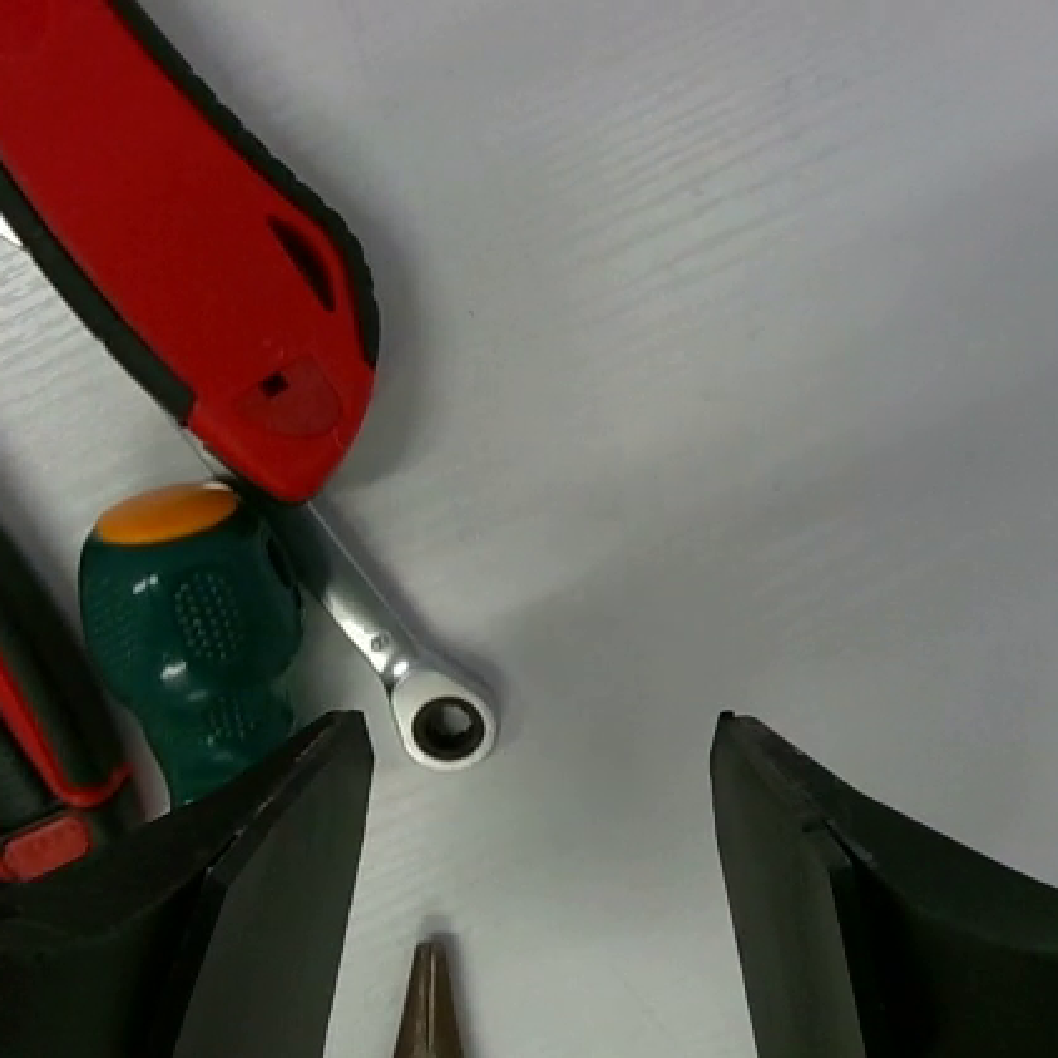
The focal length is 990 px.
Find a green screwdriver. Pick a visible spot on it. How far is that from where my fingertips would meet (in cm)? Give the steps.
Where the fingertips would meet: at (535, 736), depth: about 14.9 cm
Green screwdriver: at (184, 582), depth: about 15.0 cm
Ahead = object depth - fingertip depth = 15.0 - 14.9 = 0.1 cm
Right of the fingertips: about -5.3 cm
Down from the fingertips: about -2.3 cm
Distance = sqrt(ahead^2 + right^2 + down^2) = sqrt(0.1^2 + (-5.3)^2 + (-2.3)^2) = 5.8 cm
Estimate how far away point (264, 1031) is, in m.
0.099
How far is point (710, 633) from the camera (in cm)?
18.4
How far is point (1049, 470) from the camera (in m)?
0.177
